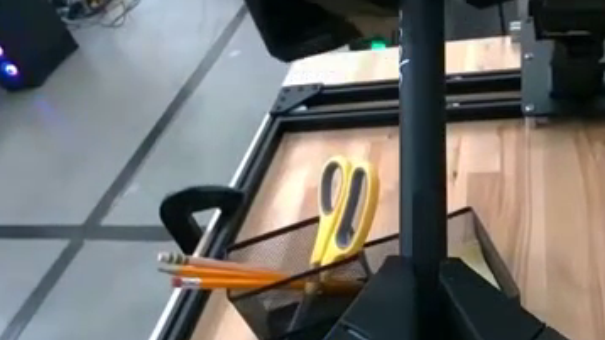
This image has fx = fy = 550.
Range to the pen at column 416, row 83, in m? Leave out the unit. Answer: 0.109
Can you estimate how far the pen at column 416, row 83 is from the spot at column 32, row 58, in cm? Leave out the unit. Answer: 380.0
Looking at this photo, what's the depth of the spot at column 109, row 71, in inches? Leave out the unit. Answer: 133.0
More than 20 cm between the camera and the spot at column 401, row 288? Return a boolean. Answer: False
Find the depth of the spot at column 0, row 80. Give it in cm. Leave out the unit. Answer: 355.1
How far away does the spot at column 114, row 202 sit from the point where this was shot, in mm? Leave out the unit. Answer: 2359
